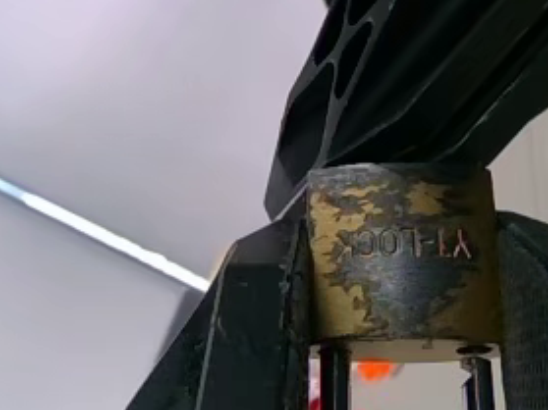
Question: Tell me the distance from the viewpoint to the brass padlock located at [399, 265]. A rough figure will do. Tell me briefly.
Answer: 9cm.

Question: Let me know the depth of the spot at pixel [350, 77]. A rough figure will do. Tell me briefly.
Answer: The camera is 11cm from the spot at pixel [350, 77].

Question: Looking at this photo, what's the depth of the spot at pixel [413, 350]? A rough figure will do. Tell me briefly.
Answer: Roughly 10cm from the viewpoint.

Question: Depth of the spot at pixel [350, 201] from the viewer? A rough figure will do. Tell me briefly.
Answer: The spot at pixel [350, 201] sits about 10cm away.

